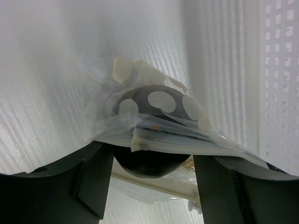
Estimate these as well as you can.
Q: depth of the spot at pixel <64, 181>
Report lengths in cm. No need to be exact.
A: 6 centimeters.
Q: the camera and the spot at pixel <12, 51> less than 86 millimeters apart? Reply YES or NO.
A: NO.
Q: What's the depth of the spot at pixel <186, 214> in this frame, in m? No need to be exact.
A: 0.20 meters.
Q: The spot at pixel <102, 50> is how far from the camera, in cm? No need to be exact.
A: 14 centimeters.
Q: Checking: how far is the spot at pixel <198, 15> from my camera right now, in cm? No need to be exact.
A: 15 centimeters.
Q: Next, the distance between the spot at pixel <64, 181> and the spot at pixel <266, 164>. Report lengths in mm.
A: 87 millimeters.
